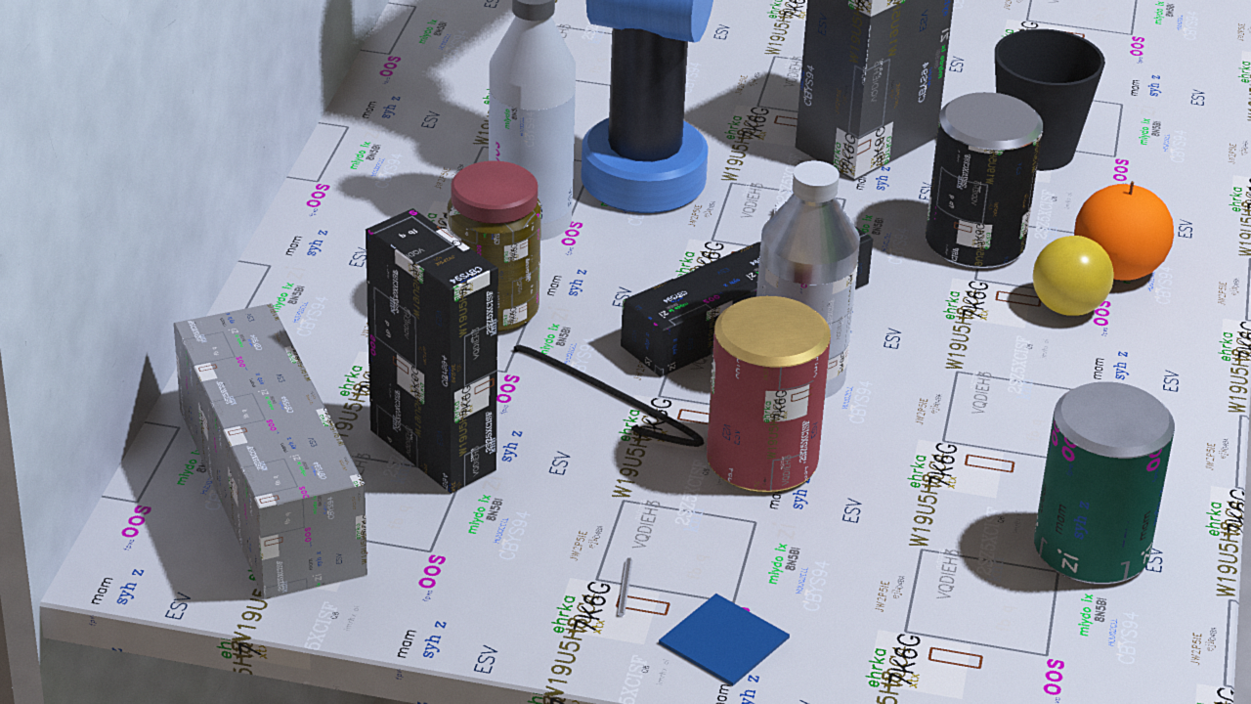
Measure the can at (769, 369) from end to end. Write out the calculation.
Physical size ≈ 12.7 cm
Edges: (759, 492), (775, 296)
Size in pixels = √((775 − 759)² + (492 − 296)²) = 197 px
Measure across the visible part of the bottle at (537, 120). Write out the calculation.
Physical size ≈ 6.1 cm
Edges: (489, 120), (574, 120)
Size in pixels = 574 − 489 = 85 px
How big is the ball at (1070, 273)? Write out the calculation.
Physical size ≈ 5.6 cm
Edges: (1044, 247), (1101, 304)
Size in pixels = √((1101 − 1044)² + (304 − 247)²) = 81 px
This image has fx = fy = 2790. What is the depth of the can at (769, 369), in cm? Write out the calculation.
Distance from the camera = focal length × physical size / size in pixels = 2790 × 12.7 / 197 = 179.9 cm
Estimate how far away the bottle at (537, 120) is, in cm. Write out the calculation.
Distance from the camera = focal length × physical size / size in pixels = 2790 × 6.1 / 85 = 200.2 cm
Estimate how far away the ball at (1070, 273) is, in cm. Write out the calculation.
Distance from the camera = focal length × physical size / size in pixels = 2790 × 5.6 / 81 = 192.9 cm
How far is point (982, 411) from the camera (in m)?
1.89
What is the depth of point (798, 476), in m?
1.81
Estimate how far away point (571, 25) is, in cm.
228.9
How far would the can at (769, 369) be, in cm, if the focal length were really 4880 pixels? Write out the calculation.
Distance from the camera = focal length × physical size / size in pixels = 4880 × 12.7 / 197 = 314.6 cm
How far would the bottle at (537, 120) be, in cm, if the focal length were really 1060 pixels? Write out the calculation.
Distance from the camera = focal length × physical size / size in pixels = 1060 × 6.1 / 85 = 76.1 cm
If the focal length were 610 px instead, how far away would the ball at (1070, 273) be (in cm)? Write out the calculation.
Distance from the camera = focal length × physical size / size in pixels = 610 × 5.6 / 81 = 42.2 cm
